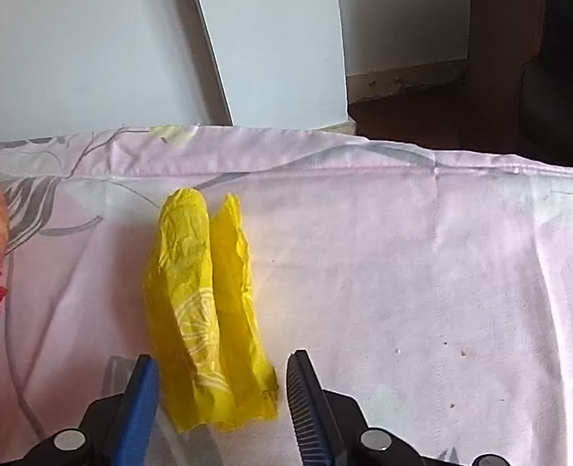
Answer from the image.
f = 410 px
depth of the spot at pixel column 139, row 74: 810 mm.
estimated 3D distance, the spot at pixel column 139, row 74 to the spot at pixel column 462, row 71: 985 mm.
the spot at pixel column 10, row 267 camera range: 180 mm.
